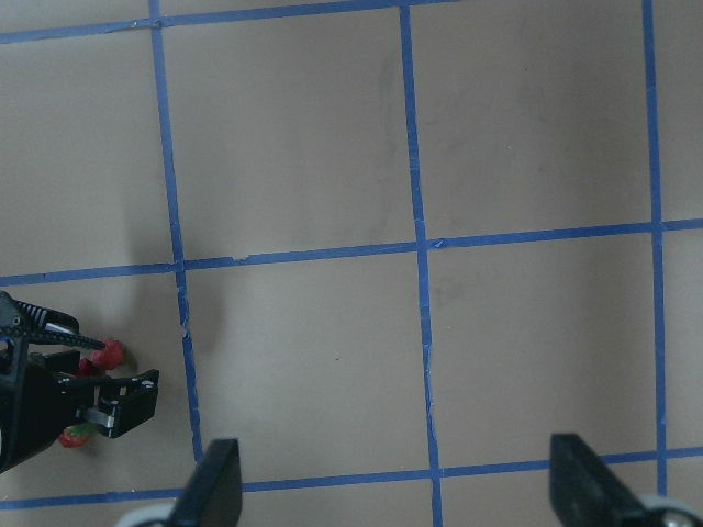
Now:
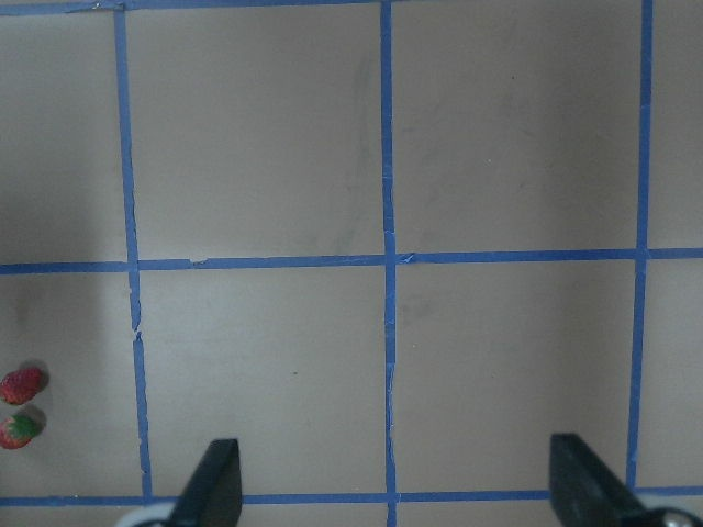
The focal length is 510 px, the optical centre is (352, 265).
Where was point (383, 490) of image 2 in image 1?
[427, 466]
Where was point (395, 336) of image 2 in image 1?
[430, 318]
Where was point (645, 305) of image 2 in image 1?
[663, 275]
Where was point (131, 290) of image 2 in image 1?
[178, 289]
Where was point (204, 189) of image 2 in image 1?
[243, 190]
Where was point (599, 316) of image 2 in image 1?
[621, 288]
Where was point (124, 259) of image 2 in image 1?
[171, 261]
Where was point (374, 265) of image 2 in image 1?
[406, 252]
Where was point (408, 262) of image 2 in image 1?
[438, 248]
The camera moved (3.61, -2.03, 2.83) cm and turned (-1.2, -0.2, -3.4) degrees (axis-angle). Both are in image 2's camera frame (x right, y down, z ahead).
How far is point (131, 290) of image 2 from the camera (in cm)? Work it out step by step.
Same point in image 1: (178, 289)
Lens distortion: small
Without the rotation = (178, 289) rotated by (1.2, 0.2, 3.4) degrees = (179, 268)
Shift in x = 179 - 131 = 48 px
Pixels from centre = 179 - 352 = -173 px
Depth = (focal length * move right - pixels from centre * move ahead) / shift = (510 * 3.61 - (-173) * 2.83) / 48 = (1841.1 - (-489.59)) / 48 = 2330.69 / 48 = 48.6 cm
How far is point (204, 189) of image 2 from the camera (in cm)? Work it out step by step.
Same point in image 1: (243, 190)
Lens distortion: small
Without the rotation = (243, 190) rotated by (1.2, 0.2, 3.4) degrees = (249, 173)
Shift in x = 249 - 204 = 45 px
Pixels from centre = 249 - 352 = -103 px
Depth = (focal length * move right - pixels from centre * move ahead) / shift = (510 * 3.61 - (-103) * 2.83) / 45 = (1841.1 - (-291.49)) / 45 = 2132.59 / 45 = 47.4 cm
